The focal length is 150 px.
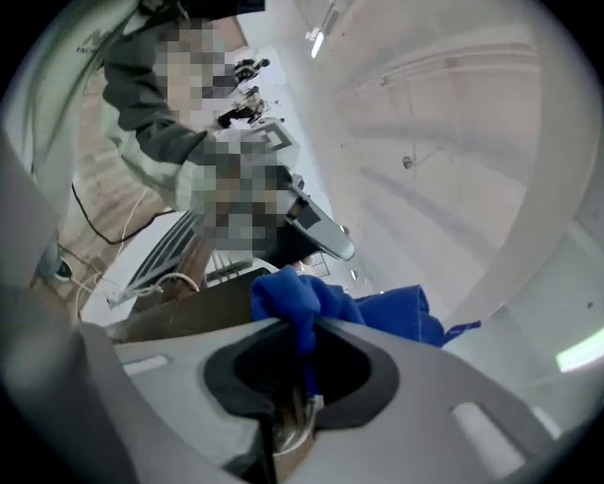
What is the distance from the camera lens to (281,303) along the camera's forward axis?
3.29 inches

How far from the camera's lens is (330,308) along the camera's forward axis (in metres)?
0.092

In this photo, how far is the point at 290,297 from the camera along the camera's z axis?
3.28 inches

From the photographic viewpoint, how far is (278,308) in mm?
84

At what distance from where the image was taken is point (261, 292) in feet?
0.302

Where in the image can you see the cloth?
(316, 299)

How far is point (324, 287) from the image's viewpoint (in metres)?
0.097
